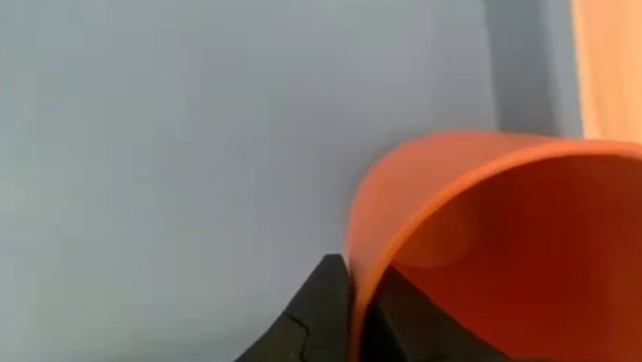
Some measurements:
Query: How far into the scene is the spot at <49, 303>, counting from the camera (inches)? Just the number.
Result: 8
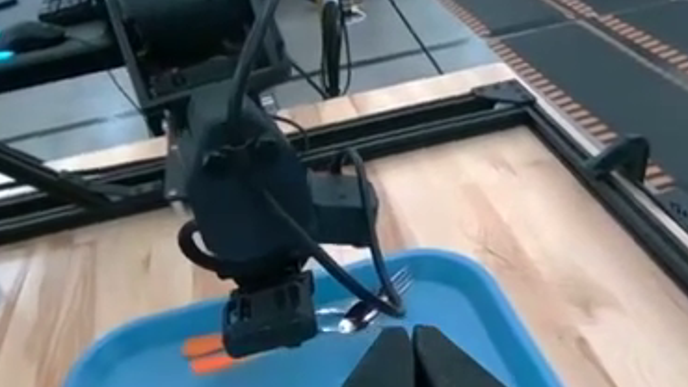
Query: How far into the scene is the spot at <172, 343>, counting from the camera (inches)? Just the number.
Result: 20
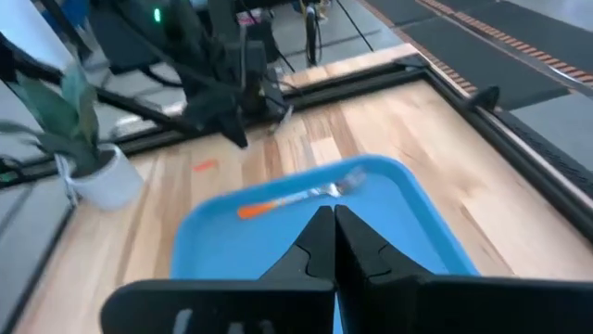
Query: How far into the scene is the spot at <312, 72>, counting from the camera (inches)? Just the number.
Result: 29
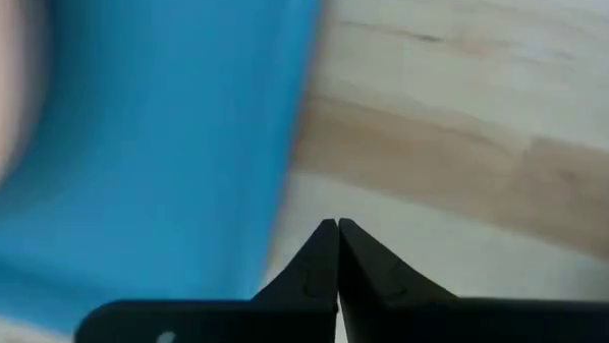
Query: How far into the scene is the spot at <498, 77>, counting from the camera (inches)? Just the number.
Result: 5
